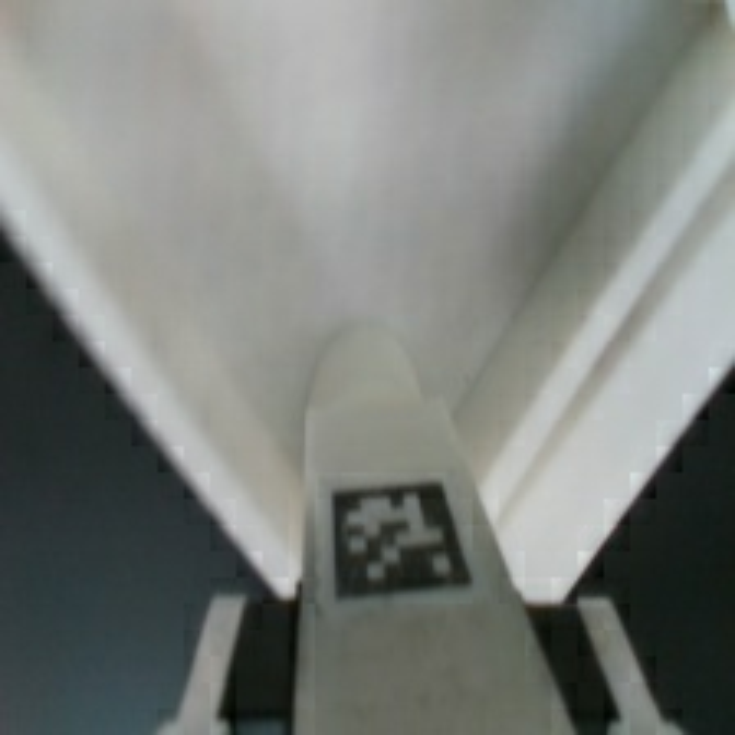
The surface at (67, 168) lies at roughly 5 inches from the camera.
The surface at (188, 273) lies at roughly 5 inches from the camera.
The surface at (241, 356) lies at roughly 6 inches from the camera.
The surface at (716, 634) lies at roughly 7 inches from the camera.
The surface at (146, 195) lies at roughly 5 inches from the camera.
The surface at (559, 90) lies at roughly 5 inches from the camera.
